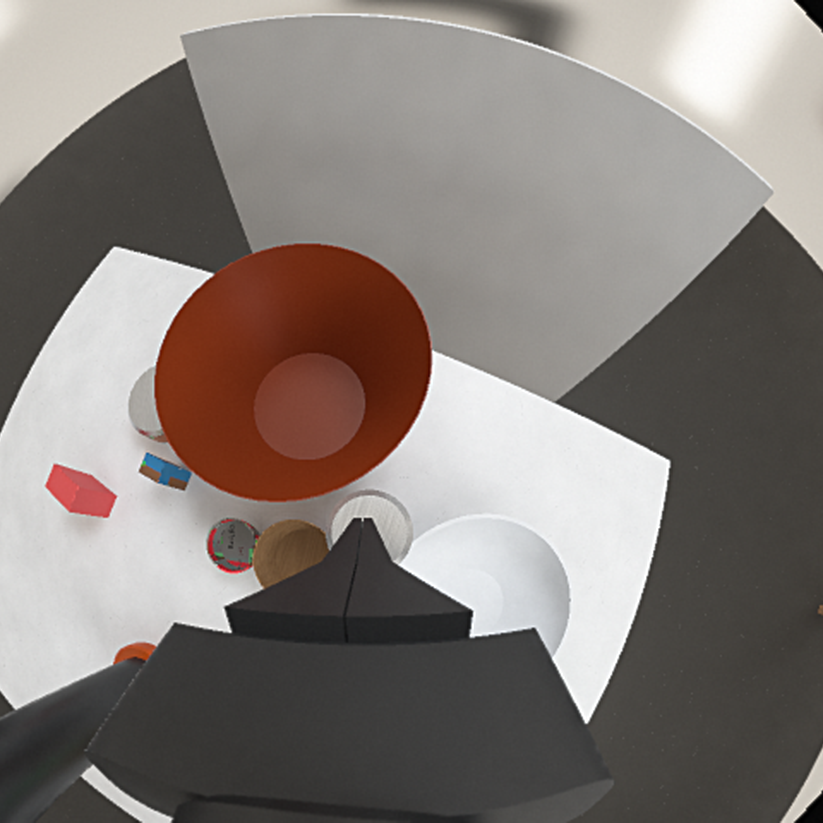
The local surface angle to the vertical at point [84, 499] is 0 degrees.
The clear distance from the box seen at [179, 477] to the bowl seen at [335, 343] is 0.054 metres.
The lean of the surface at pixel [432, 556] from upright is 53 degrees.
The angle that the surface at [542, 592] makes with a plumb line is 47 degrees.
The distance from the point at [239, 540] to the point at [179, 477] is 0.088 metres.
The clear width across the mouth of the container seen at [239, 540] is 0.049 metres.
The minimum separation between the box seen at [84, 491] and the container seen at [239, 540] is 0.142 metres.
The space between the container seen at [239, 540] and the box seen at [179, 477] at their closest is 0.059 metres.
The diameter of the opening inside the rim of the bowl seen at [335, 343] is 0.220 metres.
